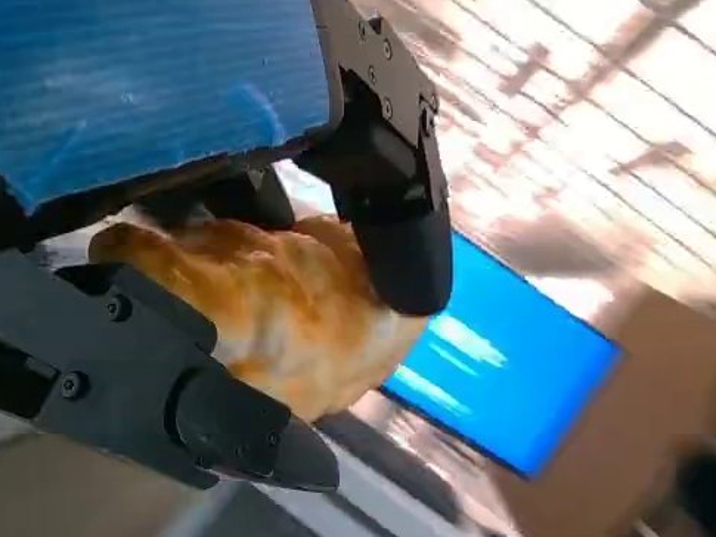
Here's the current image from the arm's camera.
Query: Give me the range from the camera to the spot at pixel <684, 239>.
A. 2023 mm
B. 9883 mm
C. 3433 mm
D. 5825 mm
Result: C
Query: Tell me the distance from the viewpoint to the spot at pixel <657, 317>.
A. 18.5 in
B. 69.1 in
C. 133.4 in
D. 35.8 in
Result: C
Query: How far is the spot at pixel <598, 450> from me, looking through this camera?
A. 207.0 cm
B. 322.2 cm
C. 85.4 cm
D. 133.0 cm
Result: B
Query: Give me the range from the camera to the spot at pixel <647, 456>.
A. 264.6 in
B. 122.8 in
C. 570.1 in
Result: B
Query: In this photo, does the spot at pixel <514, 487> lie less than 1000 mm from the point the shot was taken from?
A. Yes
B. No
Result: B
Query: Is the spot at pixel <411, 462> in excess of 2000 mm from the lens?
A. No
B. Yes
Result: A
